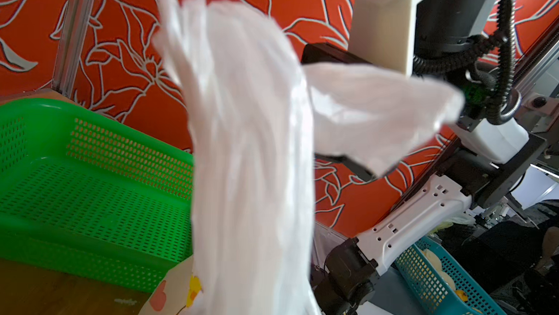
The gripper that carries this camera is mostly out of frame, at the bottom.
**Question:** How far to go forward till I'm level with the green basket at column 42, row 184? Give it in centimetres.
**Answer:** About 26.5 centimetres.

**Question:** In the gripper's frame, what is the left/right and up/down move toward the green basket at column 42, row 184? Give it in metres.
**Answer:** Go 0.335 metres left and 0.123 metres down.

